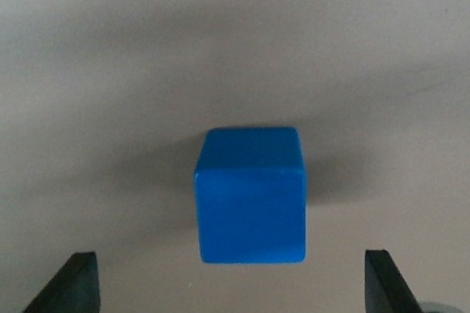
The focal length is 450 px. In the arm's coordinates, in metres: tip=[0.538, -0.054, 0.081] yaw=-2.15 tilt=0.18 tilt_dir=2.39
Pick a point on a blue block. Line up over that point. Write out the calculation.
Blue block: pixel (251, 195)
Going straight down, the gripper lands at: (237, 203)
Gap right in the picture ≈ 0.006 m
Gap up in the picture ≈ 0.004 m
Picture right, in the arm's axes = (cos(yaw), sin(yaw)) = (cos(-2.15), sin(-2.15)) = (-0.547, -0.837)
Picture up, in the arm's axes = (-sin(yaw), cos(yaw)) = (0.837, -0.547)
Move = gap right · picture right + gap up · picture up = 0.006 · (-0.547, -0.837) + 0.004 · (0.837, -0.547) = (0.000, -0.007) m
New position = tip + move = (0.538, -0.054) + (0.000, -0.007) = (0.538, -0.061) m
Distance to move = √(0.000² + (-0.007)²) = 0.007 m
Lined up before the move (within 0.02 m)? 0.007 < 0.02, so yes
